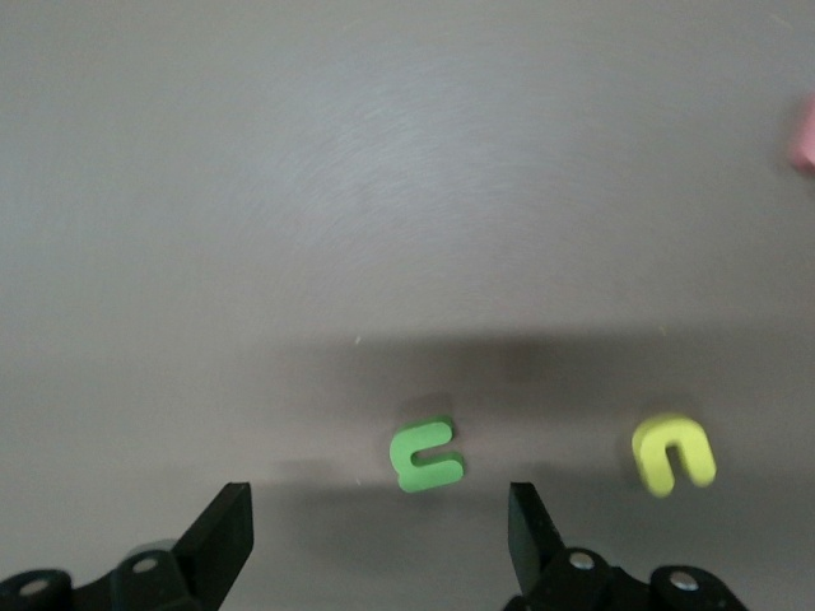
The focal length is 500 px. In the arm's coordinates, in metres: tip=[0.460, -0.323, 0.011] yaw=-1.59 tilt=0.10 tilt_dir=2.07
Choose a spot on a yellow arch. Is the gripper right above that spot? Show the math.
Yellow arch: pixel (664, 432)
Where the gripper would land: (388, 469)
Offset right in the picture ≈ 0.096 m
Offset up in the picture ≈ 0.019 m
Picture right, in the arm's axes = (cos(yaw), sin(yaw)) = (cos(-1.59), sin(-1.59)) = (-0.019, -1.000)
Picture up, in the arm's axes = (-sin(yaw), cos(yaw)) = (1.000, -0.019)
Move = offset right × picture right + offset up × picture up = 0.096 × (-0.019, -1.000) + 0.019 × (1.000, -0.019) = (0.017, -0.096) m
New position = tip + move = (0.460, -0.323) + (0.017, -0.096) = (0.477, -0.419) m
Length of the move = √(0.017² + (-0.096)²) = 0.097 m
Lined up (within 0.02 m)? 0.097 ≥ 0.02, so no
